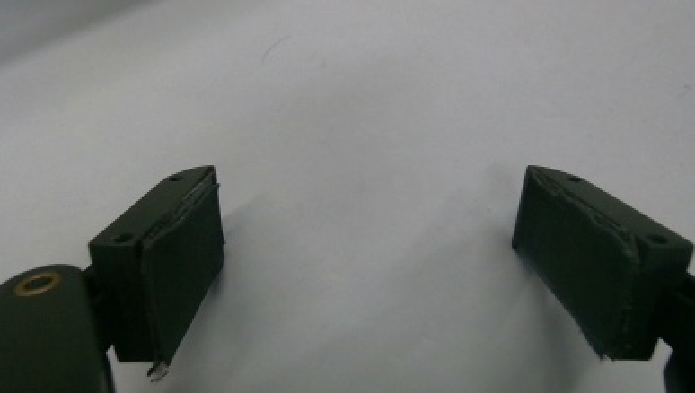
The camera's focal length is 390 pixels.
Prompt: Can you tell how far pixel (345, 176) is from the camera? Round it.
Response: 11 cm.

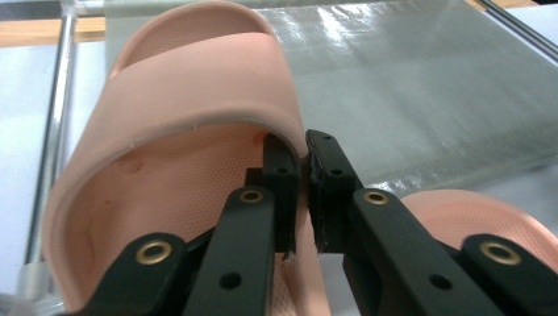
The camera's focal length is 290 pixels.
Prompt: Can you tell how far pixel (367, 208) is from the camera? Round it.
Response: 7 cm.

